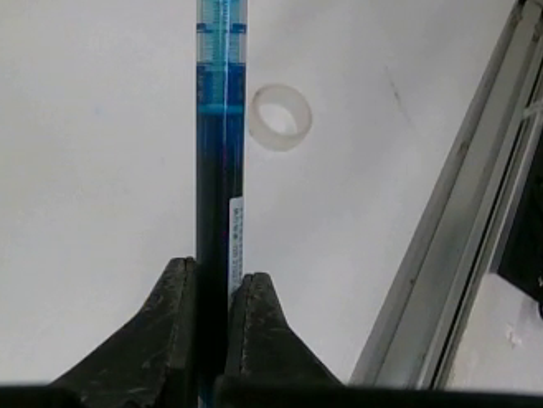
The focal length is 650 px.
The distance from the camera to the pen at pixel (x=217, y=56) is 121 mm.
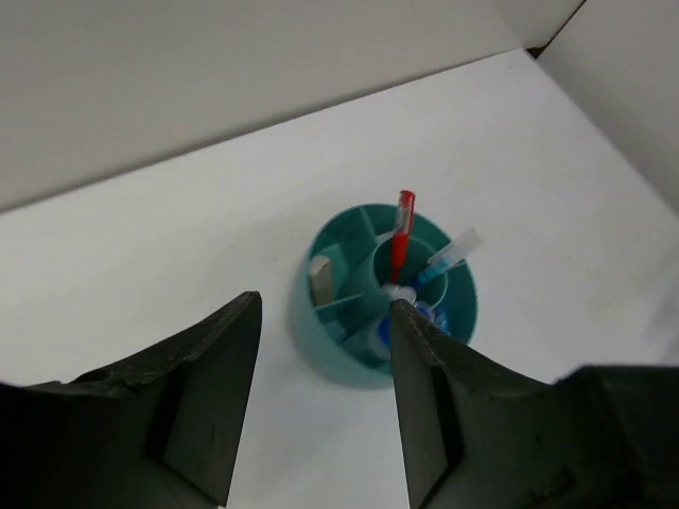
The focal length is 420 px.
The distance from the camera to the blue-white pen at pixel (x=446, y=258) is 309 mm.
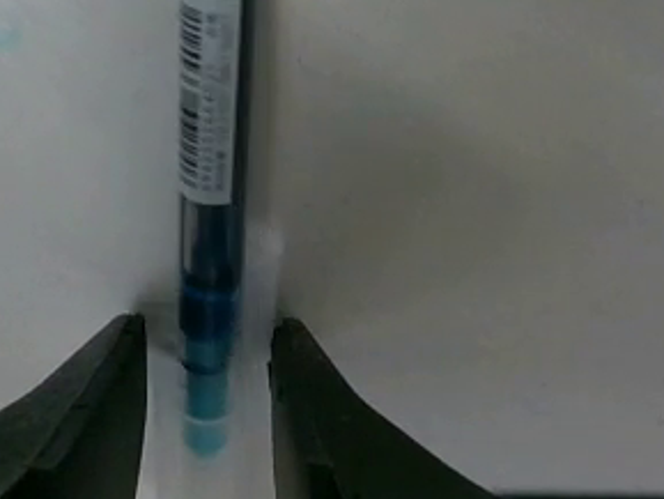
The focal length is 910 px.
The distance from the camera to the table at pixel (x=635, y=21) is 117 mm.
